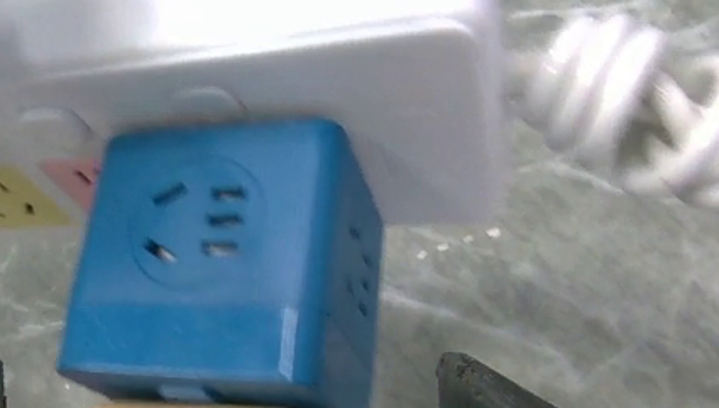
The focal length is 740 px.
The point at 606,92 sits 16.2 centimetres from the camera.
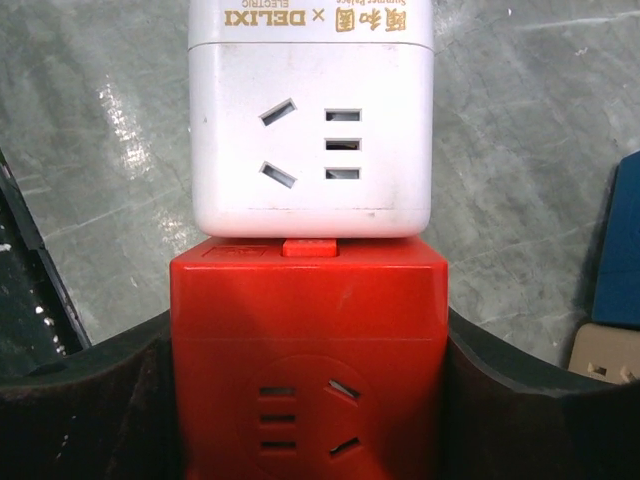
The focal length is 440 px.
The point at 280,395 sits 9.1 centimetres from the camera.
